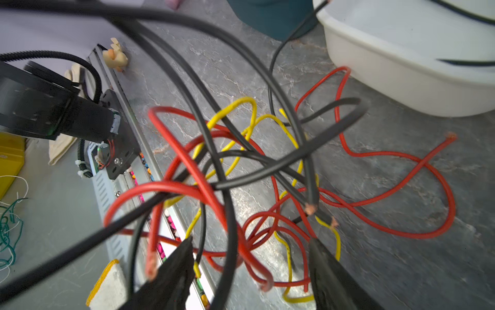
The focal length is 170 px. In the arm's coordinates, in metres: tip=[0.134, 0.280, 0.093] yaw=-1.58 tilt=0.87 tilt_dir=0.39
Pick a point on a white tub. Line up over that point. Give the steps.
White tub: pixel (373, 46)
Spot straight below the gripper: (283, 232)
Offset right in the image ≈ 0.081 m
Offset up in the image ≈ 0.111 m
Image right, in the arm's axes = (cos(yaw), sin(yaw)) = (cos(-1.58), sin(-1.58)) = (-0.009, -1.000)
Image up, in the arm's axes = (-sin(yaw), cos(yaw)) = (1.000, -0.009)
Move = offset right * image right + offset up * image up = 0.081 * (-0.009, -1.000) + 0.111 * (1.000, -0.009) = (0.110, -0.082) m
Goal = tip + move = (0.134, 0.280) + (0.110, -0.082) = (0.244, 0.198) m
Distance to move = sqrt(0.110^2 + (-0.082)^2) = 0.137 m
Lined up to begin with (within 0.02 m)? 0.137 >= 0.02, so no
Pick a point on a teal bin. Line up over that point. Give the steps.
Teal bin: pixel (274, 16)
Spot straight below the gripper: (283, 232)
Offset right in the image ≈ 0.013 m (measured parallel to the ground, though from here the point appears left of the landing spot)
Offset up in the image ≈ 0.197 m
Image right, in the arm's axes = (cos(yaw), sin(yaw)) = (cos(-1.58), sin(-1.58)) = (-0.009, -1.000)
Image up, in the arm's axes = (-sin(yaw), cos(yaw)) = (1.000, -0.009)
Move = offset right * image right + offset up * image up = 0.013 * (-0.009, -1.000) + 0.197 * (1.000, -0.009) = (0.197, -0.015) m
Goal = tip + move = (0.134, 0.280) + (0.197, -0.015) = (0.331, 0.265) m
Distance to move = sqrt(0.197^2 + (-0.015)^2) = 0.198 m
Lined up to begin with (within 0.02 m)? 0.198 >= 0.02, so no
